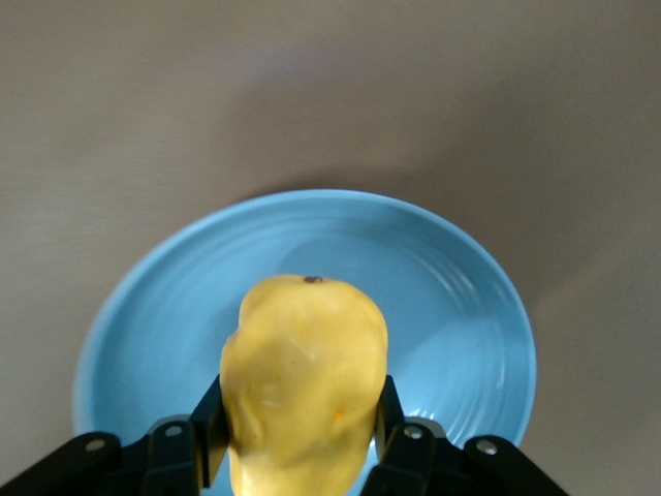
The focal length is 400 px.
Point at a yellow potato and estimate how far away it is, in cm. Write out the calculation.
Position in the image: (304, 357)
Opposite edges: (221, 385), (382, 385)
Size in the image = 382 − 221 = 161 px
Actual size ≈ 5.4 cm
Distance from the camera = focal length × actual size / size in the image = 400 × 5.4 / 161 = 13.4 cm
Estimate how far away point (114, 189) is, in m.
0.164
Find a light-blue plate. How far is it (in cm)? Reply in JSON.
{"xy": [462, 367], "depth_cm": 19.6}
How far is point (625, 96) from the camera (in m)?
0.179
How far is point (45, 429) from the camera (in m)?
0.189
